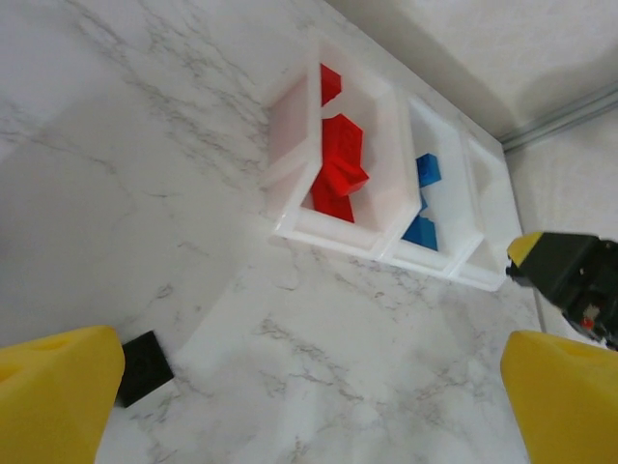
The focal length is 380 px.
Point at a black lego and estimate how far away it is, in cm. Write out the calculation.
Position in the image: (143, 367)
Edges: (123, 344), (149, 393)
Apparent size = √((149 - 123)² + (393 - 344)²) = 55 px
True size ≈ 3.1 cm
Depth = focal length · true size / apparent size = 380 · 3.1 / 55 = 21.4 cm
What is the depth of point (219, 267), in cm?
29.3
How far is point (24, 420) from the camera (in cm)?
6.3
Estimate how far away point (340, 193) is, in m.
0.35
